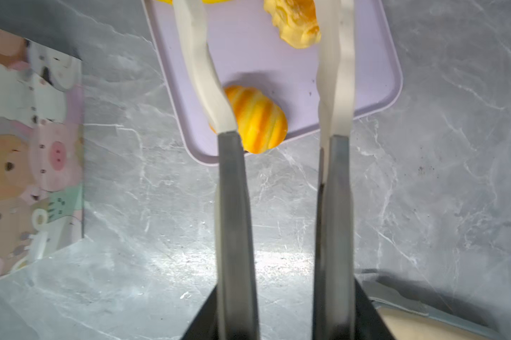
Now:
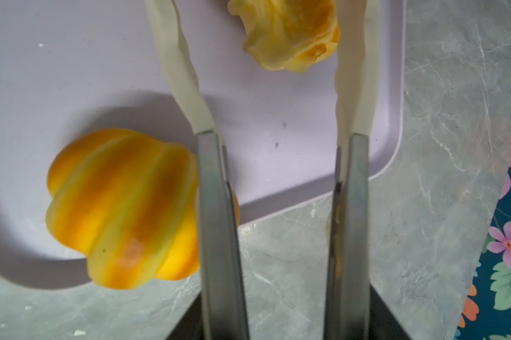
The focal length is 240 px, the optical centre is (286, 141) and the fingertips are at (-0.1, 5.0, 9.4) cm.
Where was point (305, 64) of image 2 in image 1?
[311, 37]
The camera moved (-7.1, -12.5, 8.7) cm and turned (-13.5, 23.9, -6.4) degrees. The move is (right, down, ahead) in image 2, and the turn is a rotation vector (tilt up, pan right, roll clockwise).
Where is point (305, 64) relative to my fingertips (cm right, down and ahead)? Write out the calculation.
Same point in image 1: (311, 37)
Lens distortion: small, but non-square pixels can throw off triangulation
Estimated depth ~ 13.3 cm
Right of the camera ~ 1.1 cm
Down from the camera ~ -4.0 cm
Offset = (right, down, depth) - fingertips = (1.1, -4.0, 13.3) - (-0.1, 5.0, 9.4) = (1.2, -9.0, 3.9) cm
Is that point where the fingertips would close? no
